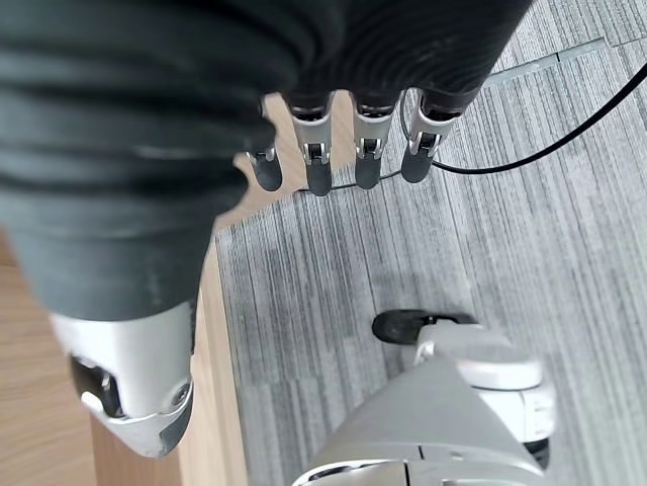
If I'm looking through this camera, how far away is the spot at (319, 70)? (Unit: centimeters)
It's roughly 7.1 centimeters from the lens.
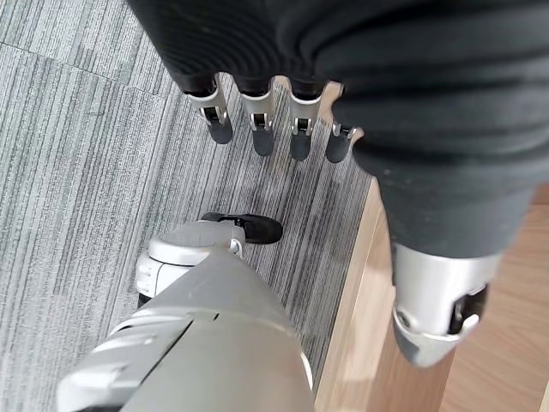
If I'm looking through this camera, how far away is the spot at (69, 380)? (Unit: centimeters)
It's roughly 9.4 centimeters from the lens.
